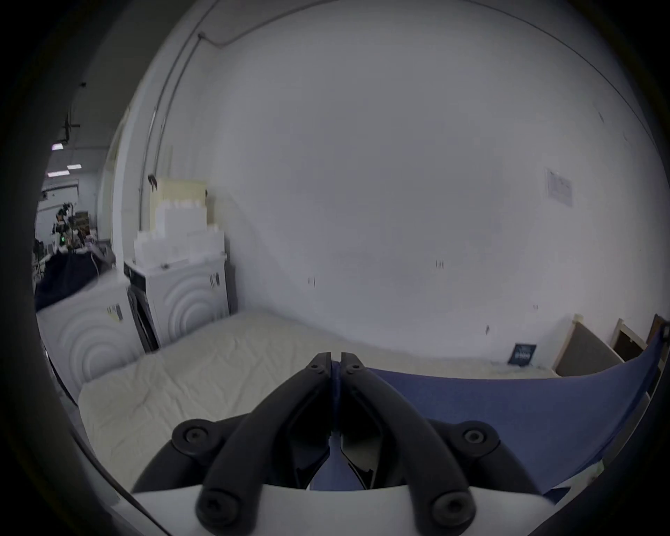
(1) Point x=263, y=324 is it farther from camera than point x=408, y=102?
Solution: Yes.
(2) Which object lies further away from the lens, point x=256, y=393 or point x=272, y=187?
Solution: Point x=272, y=187.
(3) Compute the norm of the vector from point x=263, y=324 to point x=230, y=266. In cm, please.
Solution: Around 55.5 cm.
